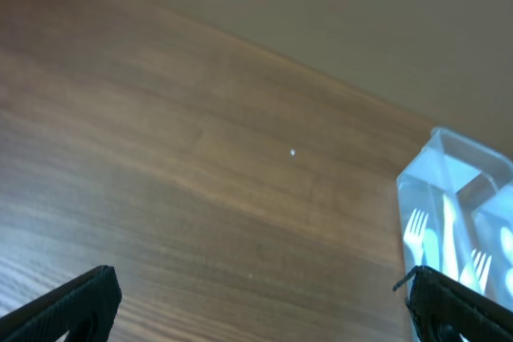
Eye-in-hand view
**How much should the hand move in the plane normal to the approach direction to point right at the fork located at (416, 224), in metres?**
It's 0.200 metres to the right and 0.170 metres down in the gripper's frame.

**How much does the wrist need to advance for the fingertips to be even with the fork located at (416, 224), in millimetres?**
265 millimetres.

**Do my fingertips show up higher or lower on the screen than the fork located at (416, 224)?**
In the picture, the fingertips appear lower than the fork located at (416, 224).

